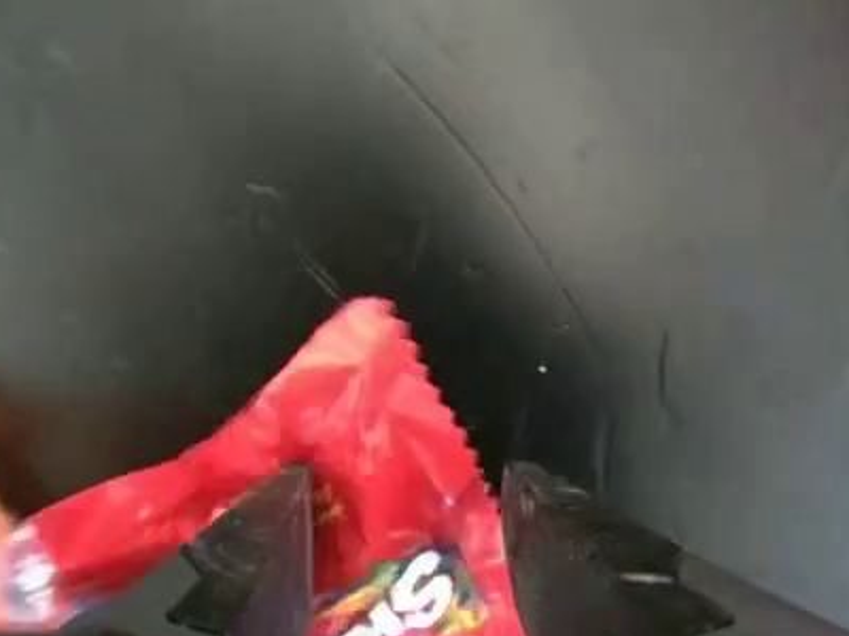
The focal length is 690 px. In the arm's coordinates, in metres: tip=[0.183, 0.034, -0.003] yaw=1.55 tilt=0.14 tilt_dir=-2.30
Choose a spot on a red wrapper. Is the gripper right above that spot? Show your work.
Red wrapper: at (380, 499)
Going straight down, the gripper lands at: (411, 494)
Error right in the picture ≈ -0.004 m
Error up in the picture ≈ 0.003 m
Picture right, in the arm's axes = (cos(yaw), sin(yaw)) = (cos(1.55), sin(1.55)) = (0.021, 1.000)
Picture up, in the arm's axes = (-sin(yaw), cos(yaw)) = (-1.000, 0.021)
Move = error right × picture right + error up × picture up = -0.004 × (0.021, 1.000) + 0.003 × (-1.000, 0.021) = (-0.003, -0.004) m
New position = tip + move = (0.183, 0.034) + (-0.003, -0.004) = (0.180, 0.030) m
Distance to move = √((-0.003)² + (-0.004)²) = 0.005 m
Lined up (within 0.02 m)? 0.005 < 0.02, so yes
